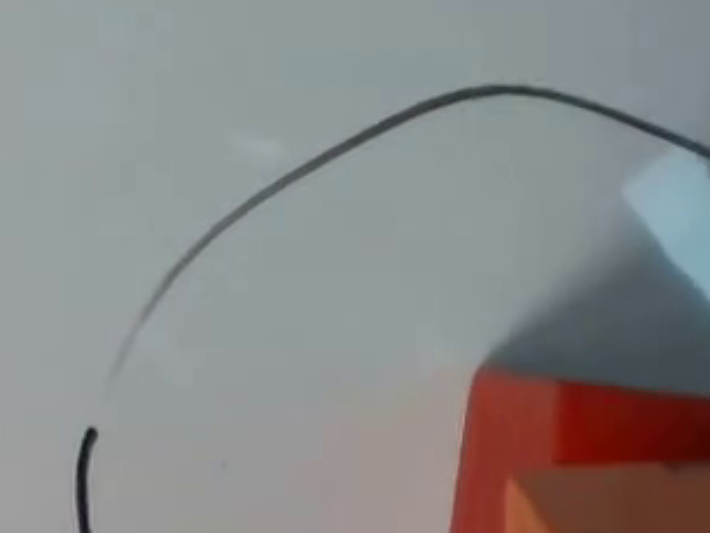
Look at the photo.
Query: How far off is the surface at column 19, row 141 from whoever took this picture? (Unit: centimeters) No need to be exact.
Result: 21cm
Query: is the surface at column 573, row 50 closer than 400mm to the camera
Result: yes
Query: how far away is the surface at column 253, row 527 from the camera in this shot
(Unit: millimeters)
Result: 215mm
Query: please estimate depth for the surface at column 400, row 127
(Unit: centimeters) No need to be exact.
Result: 22cm
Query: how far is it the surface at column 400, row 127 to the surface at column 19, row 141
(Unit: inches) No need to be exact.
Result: 2in
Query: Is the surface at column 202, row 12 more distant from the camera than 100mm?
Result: yes
